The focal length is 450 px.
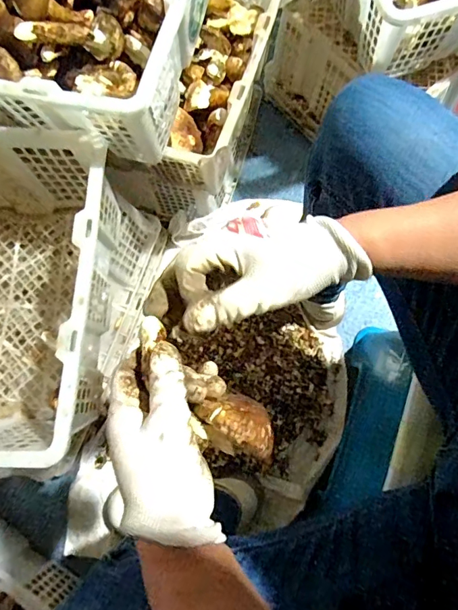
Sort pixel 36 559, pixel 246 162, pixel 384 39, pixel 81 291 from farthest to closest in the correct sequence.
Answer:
pixel 246 162
pixel 36 559
pixel 384 39
pixel 81 291

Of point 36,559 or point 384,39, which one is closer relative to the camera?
point 384,39

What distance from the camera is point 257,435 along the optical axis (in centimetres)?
33.3

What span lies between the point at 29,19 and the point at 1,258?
1.060 feet

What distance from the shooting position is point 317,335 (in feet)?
2.719

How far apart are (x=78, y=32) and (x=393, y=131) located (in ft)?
1.220

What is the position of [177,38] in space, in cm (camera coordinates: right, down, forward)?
(-6.3, -33.7, 53.4)

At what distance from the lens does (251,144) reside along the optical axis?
92.5cm

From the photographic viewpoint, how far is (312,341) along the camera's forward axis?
82.6 centimetres

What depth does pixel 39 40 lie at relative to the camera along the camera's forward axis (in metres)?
0.467

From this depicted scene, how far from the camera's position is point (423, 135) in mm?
361

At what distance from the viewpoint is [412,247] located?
1.064 feet

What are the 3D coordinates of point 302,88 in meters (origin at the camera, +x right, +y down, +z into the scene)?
(0.149, -0.440, 0.847)

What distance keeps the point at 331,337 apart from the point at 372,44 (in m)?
0.495

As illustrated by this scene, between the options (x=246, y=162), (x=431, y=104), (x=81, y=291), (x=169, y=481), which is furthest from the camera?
(x=246, y=162)

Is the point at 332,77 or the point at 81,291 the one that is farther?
the point at 332,77

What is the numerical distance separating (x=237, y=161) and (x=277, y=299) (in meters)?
0.662

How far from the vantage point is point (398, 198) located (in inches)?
14.88

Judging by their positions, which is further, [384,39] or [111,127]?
[384,39]

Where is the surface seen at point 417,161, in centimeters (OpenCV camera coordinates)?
(16.2, -12.5, 36.2)

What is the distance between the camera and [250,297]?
329mm

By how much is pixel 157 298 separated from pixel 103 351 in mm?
466

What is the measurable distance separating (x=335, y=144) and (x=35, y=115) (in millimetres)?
352
